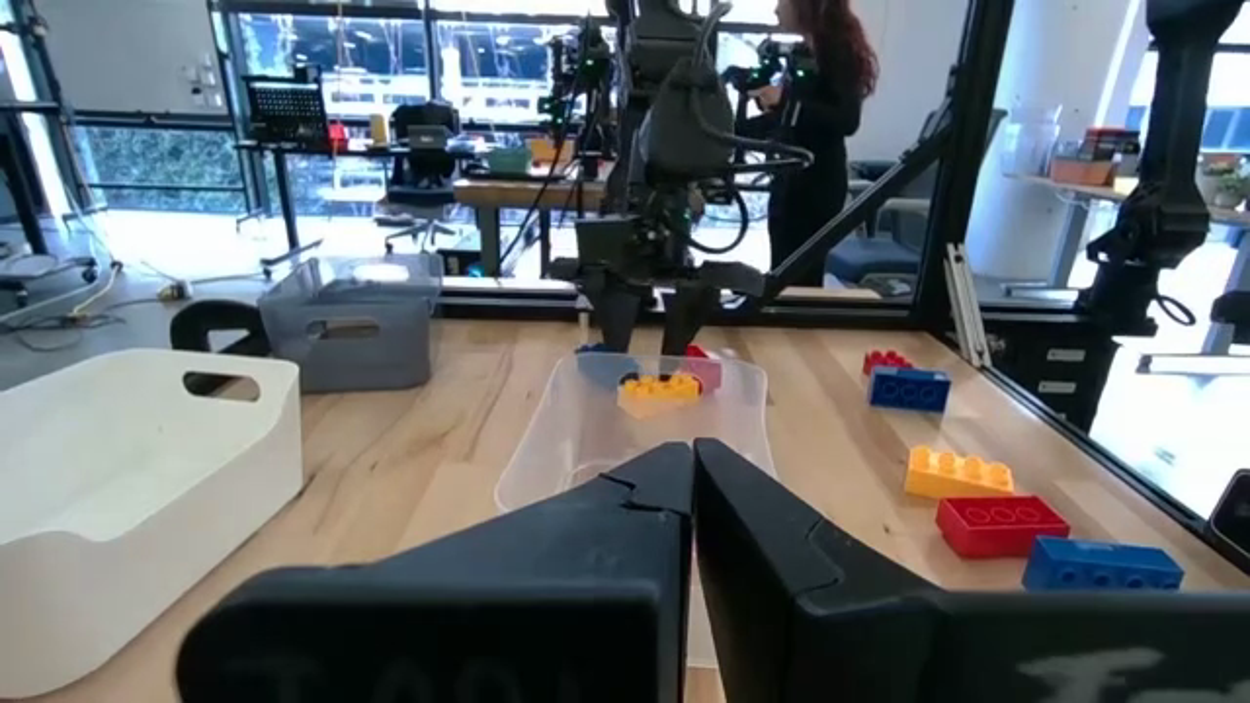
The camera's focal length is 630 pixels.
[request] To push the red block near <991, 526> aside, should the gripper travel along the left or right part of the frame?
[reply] right
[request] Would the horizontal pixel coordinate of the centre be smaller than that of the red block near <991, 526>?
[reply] yes
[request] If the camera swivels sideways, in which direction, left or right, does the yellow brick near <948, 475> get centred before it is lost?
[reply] right
